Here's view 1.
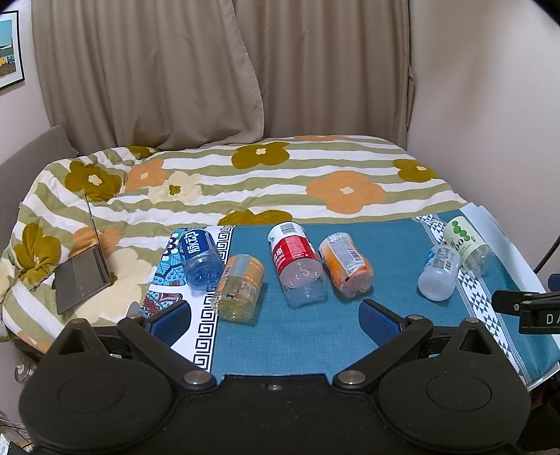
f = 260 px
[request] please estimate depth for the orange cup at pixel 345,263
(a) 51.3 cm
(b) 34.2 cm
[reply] b
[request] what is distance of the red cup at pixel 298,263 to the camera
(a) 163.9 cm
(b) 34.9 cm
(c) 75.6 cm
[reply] b
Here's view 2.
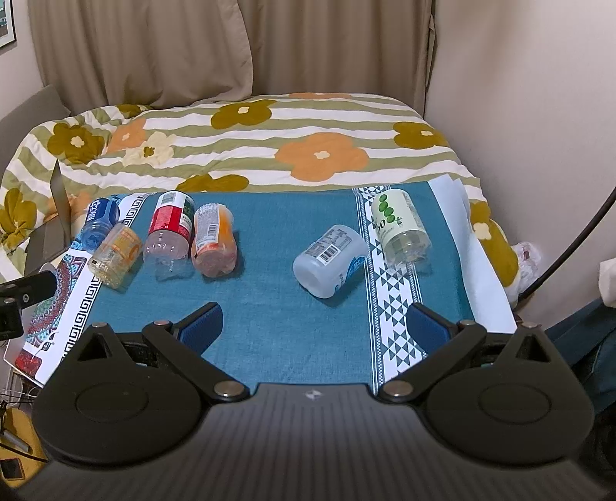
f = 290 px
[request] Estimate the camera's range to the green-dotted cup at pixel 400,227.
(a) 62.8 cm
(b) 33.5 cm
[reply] b
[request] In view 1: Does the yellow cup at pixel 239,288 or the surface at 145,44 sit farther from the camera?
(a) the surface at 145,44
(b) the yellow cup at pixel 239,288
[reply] a
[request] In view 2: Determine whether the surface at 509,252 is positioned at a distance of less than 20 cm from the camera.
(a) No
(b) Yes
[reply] a
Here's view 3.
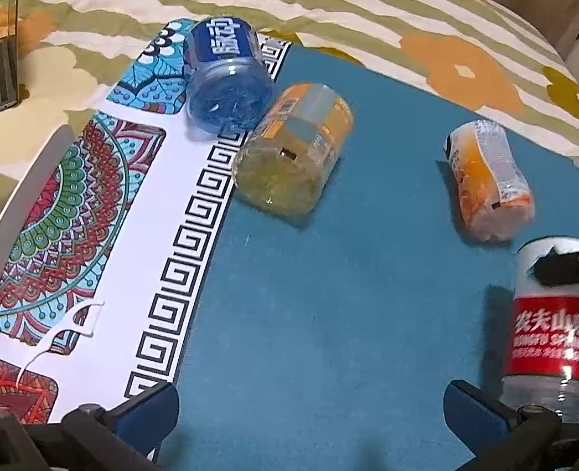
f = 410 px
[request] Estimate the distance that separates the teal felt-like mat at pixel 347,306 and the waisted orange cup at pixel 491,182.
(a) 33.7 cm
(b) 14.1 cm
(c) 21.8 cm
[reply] b
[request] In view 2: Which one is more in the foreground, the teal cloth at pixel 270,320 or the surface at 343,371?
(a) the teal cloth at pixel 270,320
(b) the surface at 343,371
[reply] b
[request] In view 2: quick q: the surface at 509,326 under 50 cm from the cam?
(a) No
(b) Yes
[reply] b
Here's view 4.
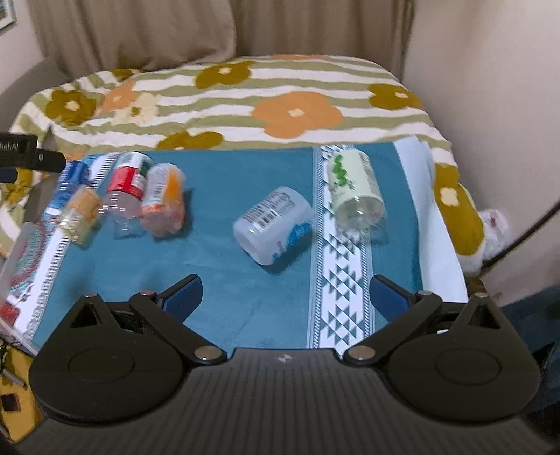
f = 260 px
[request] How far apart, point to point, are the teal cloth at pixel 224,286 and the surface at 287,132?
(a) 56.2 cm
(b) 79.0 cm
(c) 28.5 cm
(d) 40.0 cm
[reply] a
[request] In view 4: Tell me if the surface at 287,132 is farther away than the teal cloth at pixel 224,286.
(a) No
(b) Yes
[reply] b
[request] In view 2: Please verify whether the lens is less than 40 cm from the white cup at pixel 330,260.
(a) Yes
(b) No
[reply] a
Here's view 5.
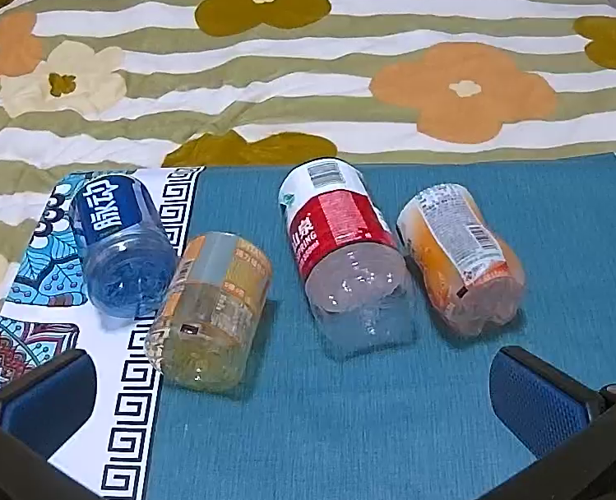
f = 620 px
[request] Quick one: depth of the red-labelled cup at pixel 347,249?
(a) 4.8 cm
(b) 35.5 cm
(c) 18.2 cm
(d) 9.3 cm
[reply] b
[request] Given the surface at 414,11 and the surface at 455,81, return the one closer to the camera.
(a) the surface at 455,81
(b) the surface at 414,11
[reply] a
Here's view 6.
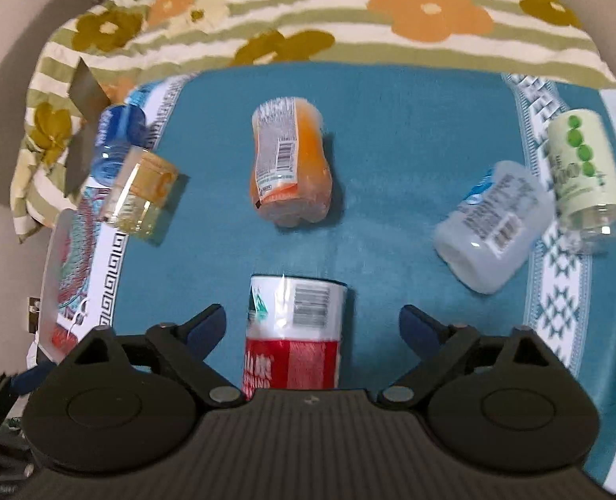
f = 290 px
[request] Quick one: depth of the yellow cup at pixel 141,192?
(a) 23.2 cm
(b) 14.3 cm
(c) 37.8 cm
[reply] a
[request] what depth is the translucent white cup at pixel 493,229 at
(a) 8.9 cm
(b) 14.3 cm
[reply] b
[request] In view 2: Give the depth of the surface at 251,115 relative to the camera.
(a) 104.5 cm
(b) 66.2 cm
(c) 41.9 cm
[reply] a
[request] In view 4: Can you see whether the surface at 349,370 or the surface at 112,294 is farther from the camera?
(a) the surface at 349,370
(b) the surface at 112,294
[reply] b
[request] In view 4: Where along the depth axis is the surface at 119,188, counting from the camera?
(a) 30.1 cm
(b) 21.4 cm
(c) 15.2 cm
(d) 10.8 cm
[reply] a
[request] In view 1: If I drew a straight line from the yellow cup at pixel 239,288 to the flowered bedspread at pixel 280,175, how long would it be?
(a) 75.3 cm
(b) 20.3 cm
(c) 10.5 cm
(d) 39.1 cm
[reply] a
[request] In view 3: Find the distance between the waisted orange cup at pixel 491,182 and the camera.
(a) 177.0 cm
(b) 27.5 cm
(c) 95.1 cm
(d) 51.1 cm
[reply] b
